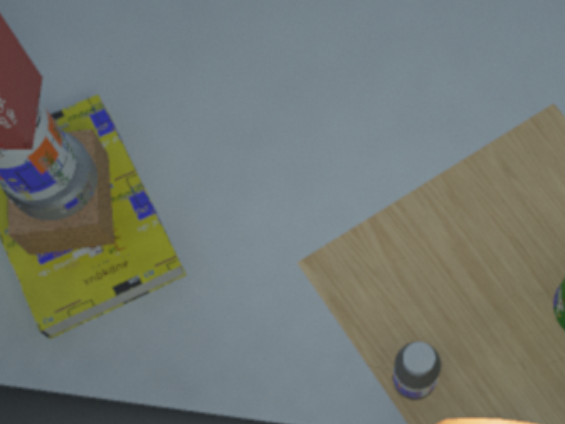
[INFO] camera range to the surface at (197, 204): 1032 millimetres.
[INFO] camera depth of the bottle near (416, 371): 841 millimetres.
[INFO] the surface at (431, 359) depth value: 844 millimetres.
